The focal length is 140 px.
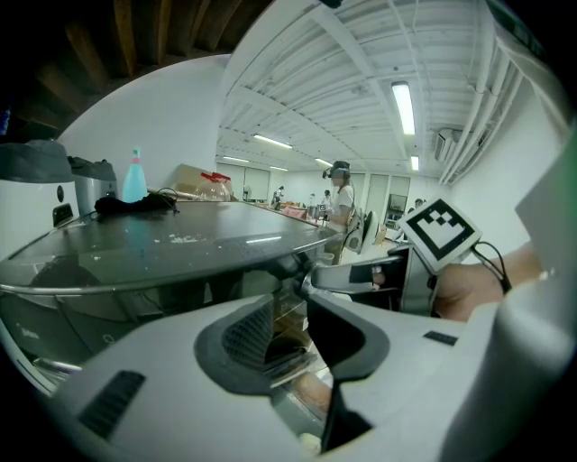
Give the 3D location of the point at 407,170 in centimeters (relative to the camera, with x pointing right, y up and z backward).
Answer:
(437.5, 217.8, -393.8)

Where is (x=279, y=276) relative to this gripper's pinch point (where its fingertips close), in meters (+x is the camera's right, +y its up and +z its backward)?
(-0.021, 0.000, -0.038)

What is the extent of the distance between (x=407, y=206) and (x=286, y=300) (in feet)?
20.01

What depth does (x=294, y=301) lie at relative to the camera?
0.591ft

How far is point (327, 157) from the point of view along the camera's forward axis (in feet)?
15.52

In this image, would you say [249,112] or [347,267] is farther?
[249,112]

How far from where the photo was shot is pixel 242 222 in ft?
0.84

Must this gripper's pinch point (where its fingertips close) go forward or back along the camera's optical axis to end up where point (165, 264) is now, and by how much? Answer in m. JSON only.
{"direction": "back", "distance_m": 0.023}

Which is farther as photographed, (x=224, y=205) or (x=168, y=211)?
(x=224, y=205)

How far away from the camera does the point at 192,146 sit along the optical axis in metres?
1.09

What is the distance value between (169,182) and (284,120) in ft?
9.26

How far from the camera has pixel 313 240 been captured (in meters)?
0.20

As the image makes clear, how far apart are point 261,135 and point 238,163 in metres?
2.72

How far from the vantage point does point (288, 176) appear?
5.26 m

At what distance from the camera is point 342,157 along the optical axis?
176.20 inches

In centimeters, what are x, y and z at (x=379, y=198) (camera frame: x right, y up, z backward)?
(360.5, 127.2, -494.2)

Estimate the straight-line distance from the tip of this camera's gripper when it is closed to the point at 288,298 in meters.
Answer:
0.07

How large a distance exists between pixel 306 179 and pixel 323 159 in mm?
1047

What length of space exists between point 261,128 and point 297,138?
1.07 meters

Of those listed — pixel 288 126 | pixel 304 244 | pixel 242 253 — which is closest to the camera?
pixel 242 253

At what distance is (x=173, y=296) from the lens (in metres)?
0.08

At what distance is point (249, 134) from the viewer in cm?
355.6

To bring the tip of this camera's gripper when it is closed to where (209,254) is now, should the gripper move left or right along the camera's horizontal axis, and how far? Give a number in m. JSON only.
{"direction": "left", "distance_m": 0.085}

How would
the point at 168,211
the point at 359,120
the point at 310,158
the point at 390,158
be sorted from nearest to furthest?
the point at 168,211
the point at 359,120
the point at 390,158
the point at 310,158

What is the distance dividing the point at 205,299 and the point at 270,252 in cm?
7.6

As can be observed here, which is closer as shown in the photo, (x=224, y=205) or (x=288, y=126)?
(x=224, y=205)

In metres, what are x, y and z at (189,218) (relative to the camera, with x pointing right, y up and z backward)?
(-0.203, 0.021, -0.236)
